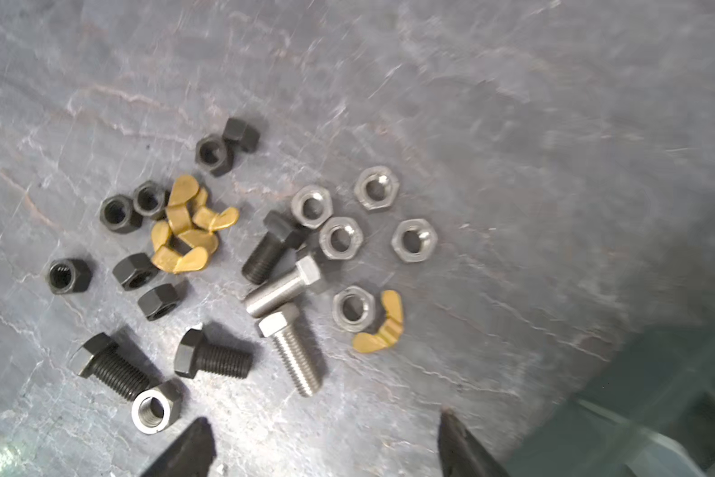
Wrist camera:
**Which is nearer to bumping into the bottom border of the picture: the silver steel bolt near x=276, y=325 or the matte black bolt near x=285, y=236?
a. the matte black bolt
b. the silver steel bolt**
b. the silver steel bolt

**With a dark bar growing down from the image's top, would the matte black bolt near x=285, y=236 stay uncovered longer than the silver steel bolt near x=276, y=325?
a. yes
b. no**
b. no

